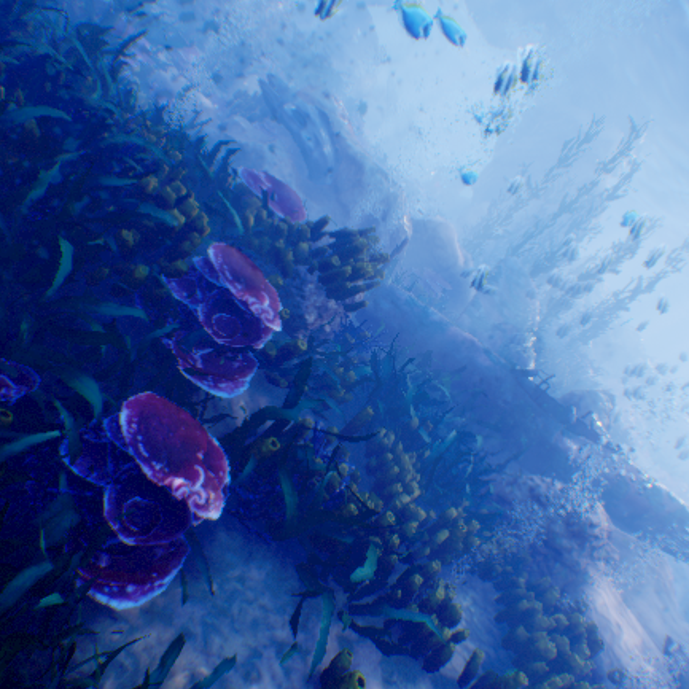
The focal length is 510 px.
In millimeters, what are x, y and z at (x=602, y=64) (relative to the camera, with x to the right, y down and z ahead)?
(13690, -14794, 25585)

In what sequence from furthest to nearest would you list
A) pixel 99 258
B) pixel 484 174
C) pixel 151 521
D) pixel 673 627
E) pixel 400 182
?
pixel 484 174
pixel 400 182
pixel 673 627
pixel 99 258
pixel 151 521

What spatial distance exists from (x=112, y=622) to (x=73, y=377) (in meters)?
1.59

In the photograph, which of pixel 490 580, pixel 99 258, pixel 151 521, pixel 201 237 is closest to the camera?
pixel 151 521

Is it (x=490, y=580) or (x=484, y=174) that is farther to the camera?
(x=484, y=174)

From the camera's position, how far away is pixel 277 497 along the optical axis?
4.69 m

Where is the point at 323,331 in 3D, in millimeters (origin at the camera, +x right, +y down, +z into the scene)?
(-263, -187, 7513)

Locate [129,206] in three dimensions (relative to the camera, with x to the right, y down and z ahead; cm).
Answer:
(-190, -125, 478)

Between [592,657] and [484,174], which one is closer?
[592,657]

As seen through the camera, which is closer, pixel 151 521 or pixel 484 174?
pixel 151 521

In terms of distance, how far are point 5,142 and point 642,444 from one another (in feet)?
96.0

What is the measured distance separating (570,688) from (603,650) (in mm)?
1917

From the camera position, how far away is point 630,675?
6490 millimetres

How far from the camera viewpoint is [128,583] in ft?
10.7

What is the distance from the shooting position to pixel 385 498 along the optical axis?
596cm

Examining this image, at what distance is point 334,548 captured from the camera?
16.2ft

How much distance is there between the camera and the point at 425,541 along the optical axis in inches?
234

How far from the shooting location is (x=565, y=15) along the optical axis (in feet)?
80.4

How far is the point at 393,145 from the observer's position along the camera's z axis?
3933cm

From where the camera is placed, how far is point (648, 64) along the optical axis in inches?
906

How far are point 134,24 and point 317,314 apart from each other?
8.50 meters

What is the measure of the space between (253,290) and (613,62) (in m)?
29.4

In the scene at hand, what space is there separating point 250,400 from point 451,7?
186ft
